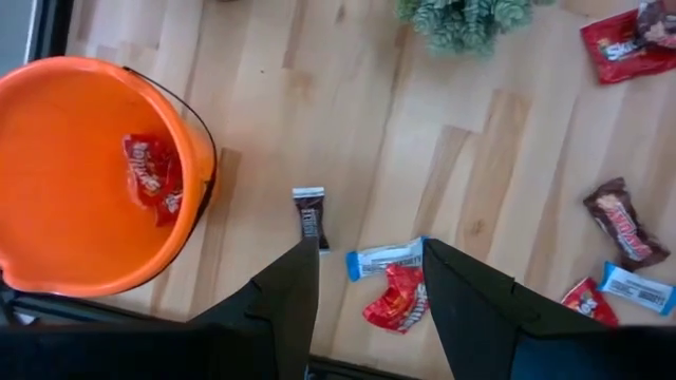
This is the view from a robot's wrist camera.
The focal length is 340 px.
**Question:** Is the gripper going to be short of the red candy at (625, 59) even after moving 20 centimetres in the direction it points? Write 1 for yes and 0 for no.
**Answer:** 1

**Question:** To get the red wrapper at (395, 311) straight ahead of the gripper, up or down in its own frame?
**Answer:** Down

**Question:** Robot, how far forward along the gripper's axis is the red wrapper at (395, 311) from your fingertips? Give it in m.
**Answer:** 0.195 metres

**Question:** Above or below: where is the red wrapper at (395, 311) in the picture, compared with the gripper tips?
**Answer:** Below

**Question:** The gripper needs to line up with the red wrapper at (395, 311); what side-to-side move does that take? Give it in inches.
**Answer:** 1.8 inches right

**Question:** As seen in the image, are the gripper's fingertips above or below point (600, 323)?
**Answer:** Above

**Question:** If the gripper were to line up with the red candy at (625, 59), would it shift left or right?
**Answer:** Right

